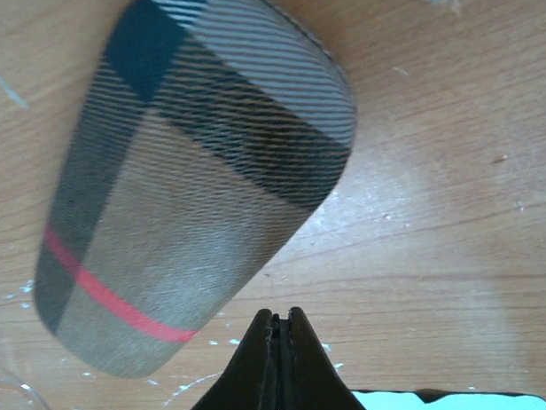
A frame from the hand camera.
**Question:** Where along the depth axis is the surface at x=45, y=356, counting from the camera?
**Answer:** 0.226 meters.

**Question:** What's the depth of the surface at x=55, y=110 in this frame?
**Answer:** 0.113 meters.

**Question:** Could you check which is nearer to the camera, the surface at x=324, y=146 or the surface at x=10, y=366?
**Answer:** The surface at x=324, y=146.

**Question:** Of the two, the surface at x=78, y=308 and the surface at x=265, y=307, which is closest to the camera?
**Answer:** The surface at x=78, y=308.

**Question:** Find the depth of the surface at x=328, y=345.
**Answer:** 0.166 meters.

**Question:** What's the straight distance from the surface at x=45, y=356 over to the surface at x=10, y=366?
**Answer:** 0.045 meters.

